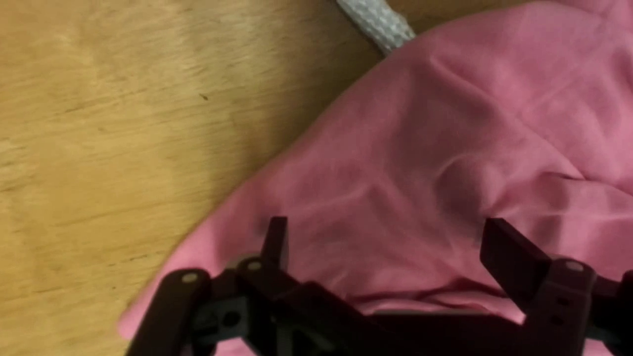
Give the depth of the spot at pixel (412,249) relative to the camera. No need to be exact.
around 17 centimetres
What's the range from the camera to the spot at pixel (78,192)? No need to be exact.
around 16 centimetres
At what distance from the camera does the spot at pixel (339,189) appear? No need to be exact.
around 16 centimetres
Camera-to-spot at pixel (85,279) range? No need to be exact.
around 17 centimetres
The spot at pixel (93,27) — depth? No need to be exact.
around 15 centimetres
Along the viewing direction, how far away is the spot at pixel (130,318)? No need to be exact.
around 18 centimetres
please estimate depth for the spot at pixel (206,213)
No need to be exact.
around 17 centimetres
